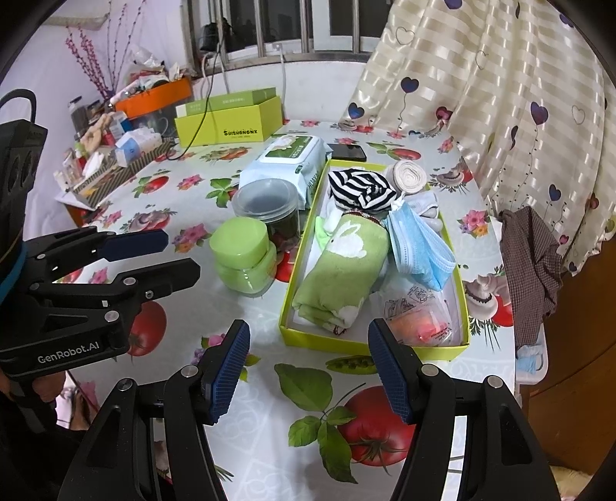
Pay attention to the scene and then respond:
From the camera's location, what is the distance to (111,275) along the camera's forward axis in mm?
250

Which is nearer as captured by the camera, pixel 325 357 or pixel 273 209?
pixel 325 357

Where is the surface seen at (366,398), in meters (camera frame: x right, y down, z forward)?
(0.046, 0.105, 0.158)

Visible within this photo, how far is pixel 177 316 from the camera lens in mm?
211

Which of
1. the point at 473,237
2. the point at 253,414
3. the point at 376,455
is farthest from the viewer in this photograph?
the point at 473,237

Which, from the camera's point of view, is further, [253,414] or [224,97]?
[224,97]

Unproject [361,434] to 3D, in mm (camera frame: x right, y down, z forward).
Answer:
(40, 127, 139)

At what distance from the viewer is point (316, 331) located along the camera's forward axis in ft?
0.643

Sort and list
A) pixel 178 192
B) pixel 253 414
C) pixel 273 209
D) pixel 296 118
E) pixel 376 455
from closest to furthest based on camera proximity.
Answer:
pixel 376 455
pixel 253 414
pixel 273 209
pixel 178 192
pixel 296 118

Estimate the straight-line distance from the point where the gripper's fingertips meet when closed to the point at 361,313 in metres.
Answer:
0.078

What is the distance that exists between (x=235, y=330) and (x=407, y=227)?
0.152 meters

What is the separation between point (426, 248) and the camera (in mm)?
169

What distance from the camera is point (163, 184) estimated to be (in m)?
0.409

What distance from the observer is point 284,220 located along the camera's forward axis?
231 mm

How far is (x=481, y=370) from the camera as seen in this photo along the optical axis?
157 millimetres

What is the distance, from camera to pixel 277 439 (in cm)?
13.9

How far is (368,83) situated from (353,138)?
16.5 centimetres

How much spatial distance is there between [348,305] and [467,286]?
151 mm

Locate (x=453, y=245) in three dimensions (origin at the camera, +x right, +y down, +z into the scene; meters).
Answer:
(0.187, -0.021, 0.263)

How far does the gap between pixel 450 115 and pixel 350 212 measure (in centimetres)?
49.9

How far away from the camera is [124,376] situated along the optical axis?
0.532 ft

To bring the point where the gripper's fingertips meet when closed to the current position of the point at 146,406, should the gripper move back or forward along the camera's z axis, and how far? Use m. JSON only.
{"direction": "back", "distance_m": 0.073}

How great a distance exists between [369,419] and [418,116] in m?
0.638

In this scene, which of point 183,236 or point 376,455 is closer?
point 376,455

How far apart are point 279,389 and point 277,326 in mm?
57

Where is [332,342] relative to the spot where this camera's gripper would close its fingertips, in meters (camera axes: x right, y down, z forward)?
(0.018, 0.023, 0.040)

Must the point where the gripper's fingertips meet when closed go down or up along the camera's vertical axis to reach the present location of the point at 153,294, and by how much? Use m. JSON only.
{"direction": "up", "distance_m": 0.019}
